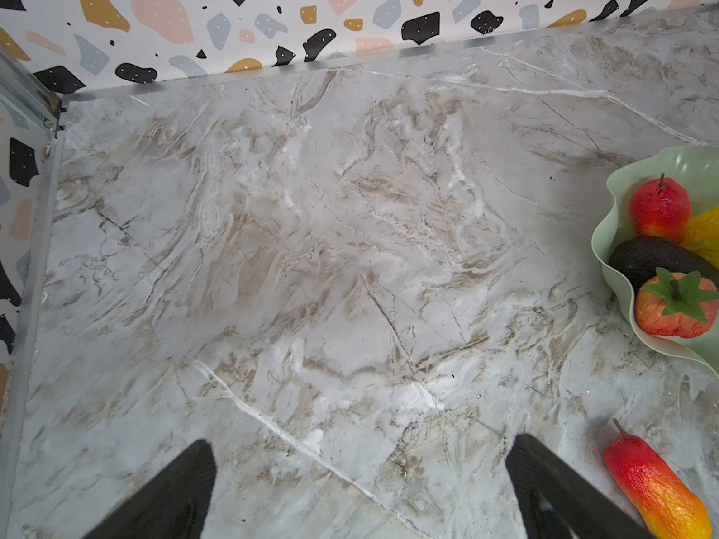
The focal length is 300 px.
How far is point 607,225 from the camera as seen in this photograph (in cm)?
27.8

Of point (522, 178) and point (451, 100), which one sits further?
point (451, 100)

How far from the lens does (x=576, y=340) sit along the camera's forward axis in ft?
0.969

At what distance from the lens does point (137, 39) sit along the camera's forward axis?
39.1 cm

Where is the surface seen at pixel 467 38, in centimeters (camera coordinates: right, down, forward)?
(16.4, -32.7, 47.1)

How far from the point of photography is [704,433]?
26.8 centimetres

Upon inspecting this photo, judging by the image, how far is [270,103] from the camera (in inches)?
15.82

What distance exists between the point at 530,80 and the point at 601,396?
0.374 m

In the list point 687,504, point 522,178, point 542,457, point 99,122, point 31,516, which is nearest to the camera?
point 542,457

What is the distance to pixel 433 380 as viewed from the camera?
284mm

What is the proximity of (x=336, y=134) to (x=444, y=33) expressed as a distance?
0.241 meters

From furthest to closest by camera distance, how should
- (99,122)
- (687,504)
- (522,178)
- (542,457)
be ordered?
(99,122) → (522,178) → (687,504) → (542,457)

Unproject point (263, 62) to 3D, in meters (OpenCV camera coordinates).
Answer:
(-0.137, -0.274, 0.444)

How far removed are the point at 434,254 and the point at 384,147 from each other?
0.143m

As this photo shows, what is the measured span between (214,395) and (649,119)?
58.9 centimetres

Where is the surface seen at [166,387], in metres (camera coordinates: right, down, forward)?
(-0.179, 0.103, 0.284)

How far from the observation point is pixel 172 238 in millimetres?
336

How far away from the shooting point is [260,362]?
29.1 centimetres

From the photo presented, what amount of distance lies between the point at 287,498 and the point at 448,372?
0.565 feet

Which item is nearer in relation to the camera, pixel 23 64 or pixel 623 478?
pixel 623 478

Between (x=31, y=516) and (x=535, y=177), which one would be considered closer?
(x=31, y=516)

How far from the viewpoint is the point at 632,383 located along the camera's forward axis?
282 mm

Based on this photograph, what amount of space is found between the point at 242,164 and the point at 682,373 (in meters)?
0.500
